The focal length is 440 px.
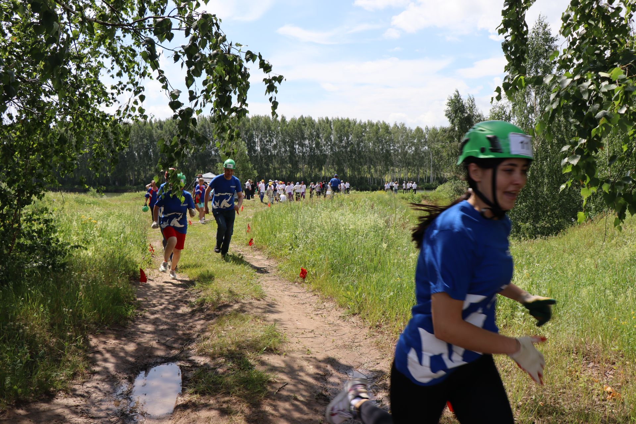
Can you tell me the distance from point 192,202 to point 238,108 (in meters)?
3.41

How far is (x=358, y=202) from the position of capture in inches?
660

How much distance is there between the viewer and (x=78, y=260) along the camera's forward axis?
6.80m

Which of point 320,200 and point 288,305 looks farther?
point 320,200

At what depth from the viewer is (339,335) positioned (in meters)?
5.52

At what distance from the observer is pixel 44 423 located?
3311 mm

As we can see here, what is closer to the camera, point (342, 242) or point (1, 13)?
point (1, 13)

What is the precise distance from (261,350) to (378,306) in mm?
1759

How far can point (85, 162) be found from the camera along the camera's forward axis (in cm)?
904

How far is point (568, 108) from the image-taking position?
12.5 feet

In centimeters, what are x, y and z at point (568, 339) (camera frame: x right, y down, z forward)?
(238, 122, 423)

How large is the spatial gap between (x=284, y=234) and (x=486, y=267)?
916 centimetres

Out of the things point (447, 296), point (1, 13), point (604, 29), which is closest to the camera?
point (447, 296)

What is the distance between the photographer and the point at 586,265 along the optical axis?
25.1ft

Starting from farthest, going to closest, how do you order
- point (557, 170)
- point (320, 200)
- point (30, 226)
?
point (557, 170) → point (320, 200) → point (30, 226)

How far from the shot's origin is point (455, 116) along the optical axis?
4191 cm

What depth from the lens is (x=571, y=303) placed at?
506cm

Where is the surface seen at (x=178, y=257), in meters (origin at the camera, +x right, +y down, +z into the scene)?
(-2.59, 0.85, 8.26)

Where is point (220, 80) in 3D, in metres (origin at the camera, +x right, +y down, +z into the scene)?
(-1.03, -1.38, 4.65)

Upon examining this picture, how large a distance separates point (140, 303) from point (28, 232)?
174cm

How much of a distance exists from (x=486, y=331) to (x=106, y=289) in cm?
531

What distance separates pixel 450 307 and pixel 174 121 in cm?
353

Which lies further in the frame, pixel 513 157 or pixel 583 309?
pixel 583 309
